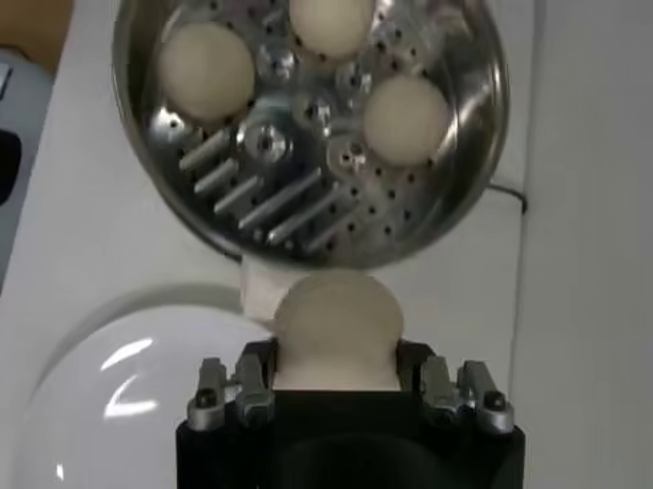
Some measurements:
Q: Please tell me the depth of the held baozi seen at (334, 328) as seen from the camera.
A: 0.216 meters
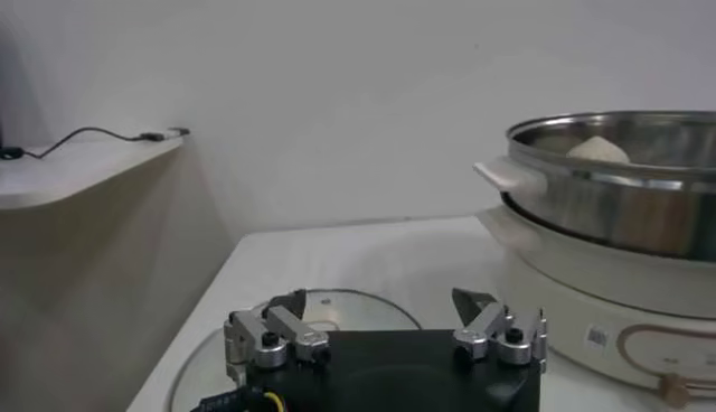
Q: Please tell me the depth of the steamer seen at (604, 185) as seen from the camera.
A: 0.295 meters
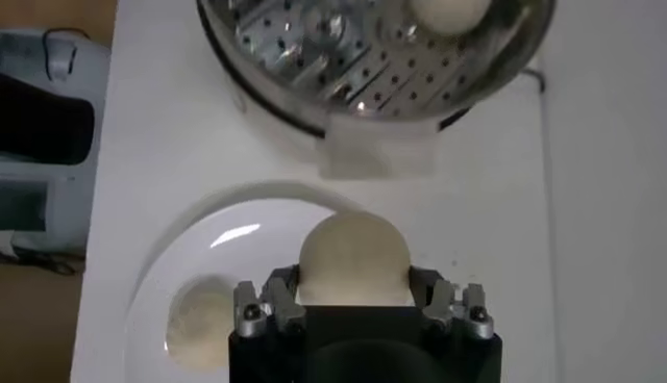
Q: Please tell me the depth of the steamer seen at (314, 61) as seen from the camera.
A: 0.303 meters
